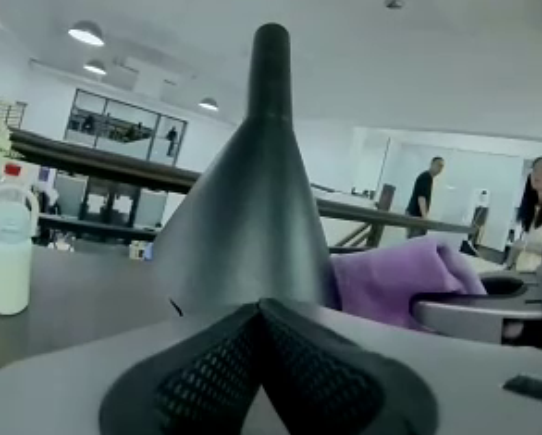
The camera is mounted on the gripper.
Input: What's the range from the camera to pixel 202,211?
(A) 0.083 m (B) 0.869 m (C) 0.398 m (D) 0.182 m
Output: D
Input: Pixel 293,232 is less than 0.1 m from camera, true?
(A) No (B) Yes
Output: A
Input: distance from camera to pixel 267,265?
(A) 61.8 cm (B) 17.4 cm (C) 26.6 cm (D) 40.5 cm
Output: B
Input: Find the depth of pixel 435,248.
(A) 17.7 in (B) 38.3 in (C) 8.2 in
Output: C
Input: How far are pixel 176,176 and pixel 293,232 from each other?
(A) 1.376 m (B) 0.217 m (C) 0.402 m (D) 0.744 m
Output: D
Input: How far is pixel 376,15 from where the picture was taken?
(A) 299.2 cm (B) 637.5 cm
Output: A
